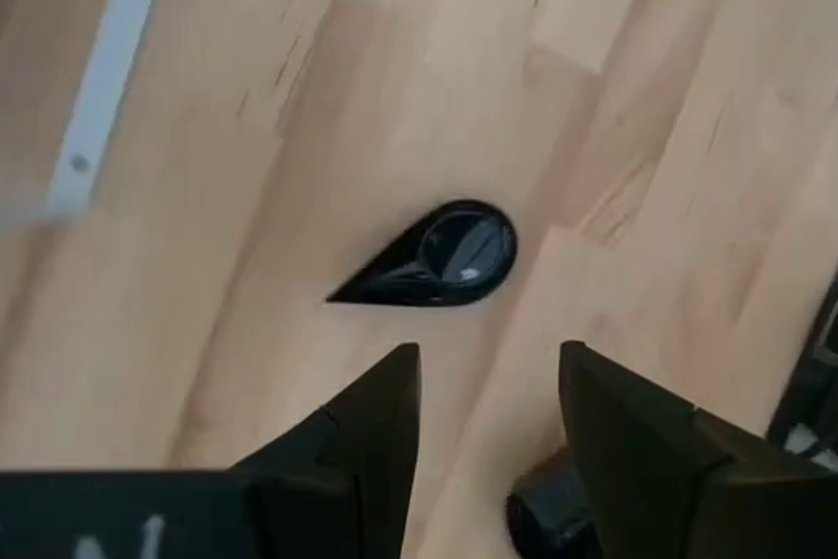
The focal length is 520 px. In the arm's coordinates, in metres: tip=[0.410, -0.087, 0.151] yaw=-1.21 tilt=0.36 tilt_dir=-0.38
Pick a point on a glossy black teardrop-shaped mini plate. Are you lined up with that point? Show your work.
Glossy black teardrop-shaped mini plate: pixel (444, 265)
Spot straight below the gripper: (395, 298)
Offset right in the image ≈ 0.024 m
Offset up in the image ≈ 0.015 m
Image right, in the arm's axes = (cos(yaw), sin(yaw)) = (cos(-1.21), sin(-1.21)) = (0.353, -0.936)
Image up, in the arm's axes = (-sin(yaw), cos(yaw)) = (0.936, 0.353)
Move = offset right * image right + offset up * image up = 0.024 * (0.353, -0.936) + 0.015 * (0.936, 0.353) = (0.023, -0.017) m
New position = tip + move = (0.410, -0.087) + (0.023, -0.017) = (0.433, -0.104) m
Distance to move = sqrt(0.023^2 + (-0.017)^2) = 0.029 m
Lined up (within 0.02 m)? 0.029 >= 0.02, so no
